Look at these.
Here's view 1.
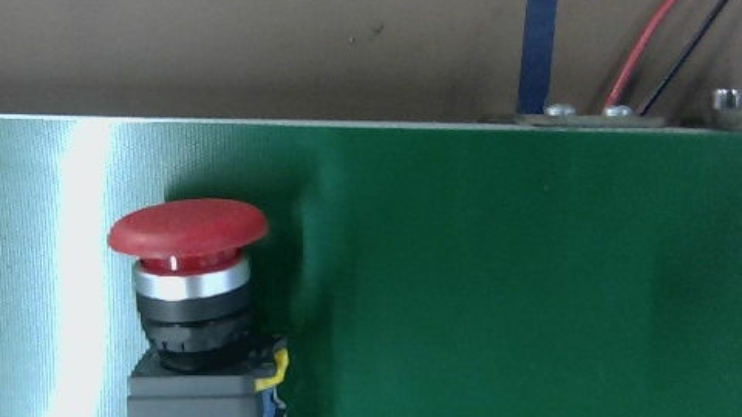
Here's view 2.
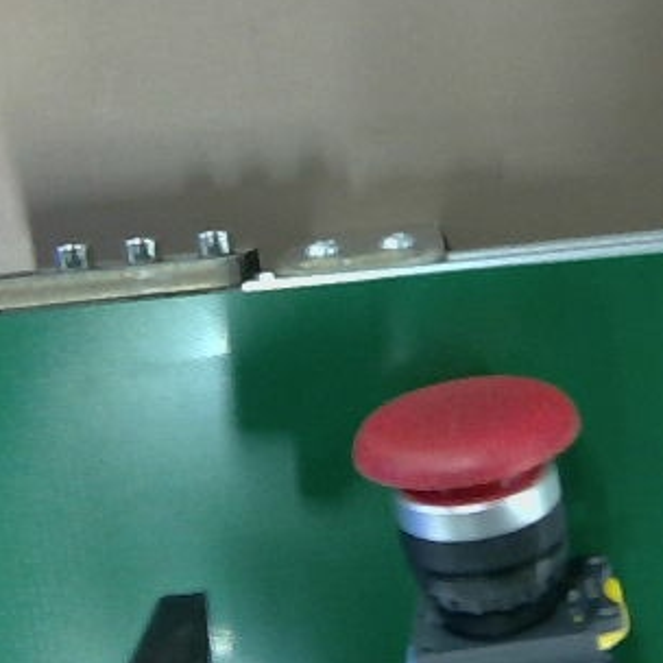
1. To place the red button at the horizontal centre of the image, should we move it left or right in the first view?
Right.
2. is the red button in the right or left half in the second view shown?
Right.
